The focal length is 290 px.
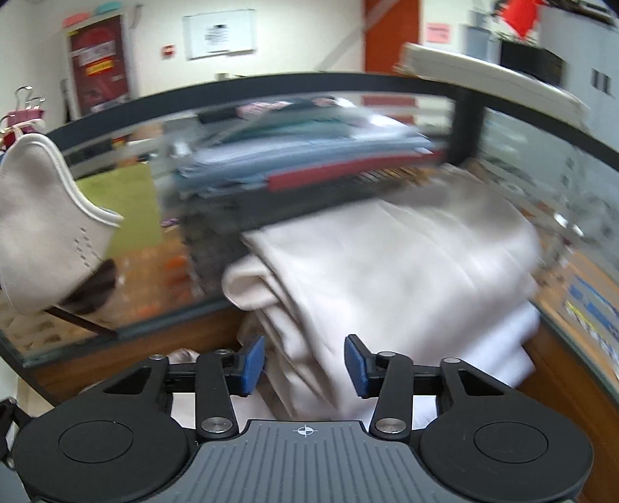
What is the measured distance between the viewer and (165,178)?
0.212m

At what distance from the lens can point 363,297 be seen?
218mm

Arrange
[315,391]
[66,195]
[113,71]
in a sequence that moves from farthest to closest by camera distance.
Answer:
[113,71] → [315,391] → [66,195]

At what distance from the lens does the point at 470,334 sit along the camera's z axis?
219 millimetres

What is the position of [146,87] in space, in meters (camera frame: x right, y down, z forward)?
(-1.799, -1.849, 2.592)

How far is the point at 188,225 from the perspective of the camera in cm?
24.5

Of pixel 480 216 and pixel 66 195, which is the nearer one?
pixel 66 195

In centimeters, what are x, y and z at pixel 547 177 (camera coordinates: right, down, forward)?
(25.2, -8.2, 23.5)

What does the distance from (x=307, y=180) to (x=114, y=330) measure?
24.6cm

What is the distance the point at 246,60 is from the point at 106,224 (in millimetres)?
3474

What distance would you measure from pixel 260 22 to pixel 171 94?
11.528ft

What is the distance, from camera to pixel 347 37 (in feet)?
9.845

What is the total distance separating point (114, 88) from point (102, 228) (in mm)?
3538

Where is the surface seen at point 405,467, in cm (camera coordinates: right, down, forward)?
(1.8, 3.9, 4.2)

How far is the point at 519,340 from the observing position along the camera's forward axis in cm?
24.9

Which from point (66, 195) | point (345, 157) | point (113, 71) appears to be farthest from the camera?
point (113, 71)

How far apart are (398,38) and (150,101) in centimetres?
345.8

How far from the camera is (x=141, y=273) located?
0.241 meters

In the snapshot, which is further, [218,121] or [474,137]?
[474,137]

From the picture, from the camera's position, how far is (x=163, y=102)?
0.175 m

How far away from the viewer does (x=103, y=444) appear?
40 mm

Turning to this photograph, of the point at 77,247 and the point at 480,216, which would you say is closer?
the point at 77,247

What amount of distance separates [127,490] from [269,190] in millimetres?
255
